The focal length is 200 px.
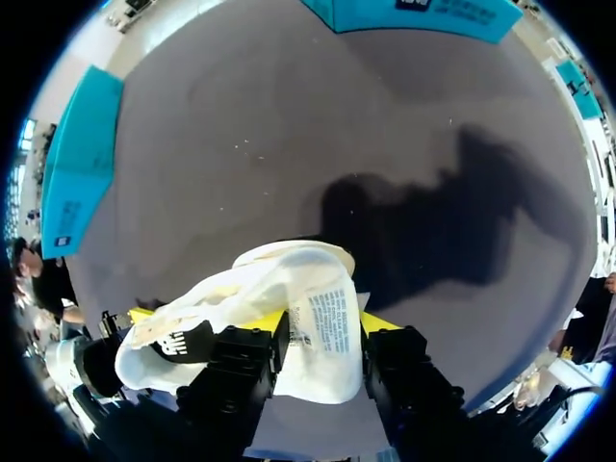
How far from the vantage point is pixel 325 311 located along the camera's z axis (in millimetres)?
106

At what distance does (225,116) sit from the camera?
17.7 centimetres

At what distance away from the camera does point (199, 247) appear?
7.44 inches

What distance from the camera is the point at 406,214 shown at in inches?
6.84

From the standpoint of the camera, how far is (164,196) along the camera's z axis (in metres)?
0.188

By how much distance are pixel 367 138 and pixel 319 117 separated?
0.165ft

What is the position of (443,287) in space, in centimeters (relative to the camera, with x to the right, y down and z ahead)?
(12.4, 5.2, 17.6)

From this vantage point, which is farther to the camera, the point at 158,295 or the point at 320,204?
the point at 158,295

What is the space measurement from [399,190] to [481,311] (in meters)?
0.179

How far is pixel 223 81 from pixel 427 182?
26.2 cm

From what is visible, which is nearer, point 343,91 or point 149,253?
point 343,91

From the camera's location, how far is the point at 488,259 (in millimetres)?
170

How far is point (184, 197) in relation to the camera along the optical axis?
0.186 metres

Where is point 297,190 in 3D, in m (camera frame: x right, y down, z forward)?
(-0.021, -0.042, 0.178)

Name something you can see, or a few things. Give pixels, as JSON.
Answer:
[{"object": "tongue", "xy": [322, 341]}]

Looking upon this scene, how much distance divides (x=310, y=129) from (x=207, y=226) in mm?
142

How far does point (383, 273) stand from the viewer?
17.9 cm
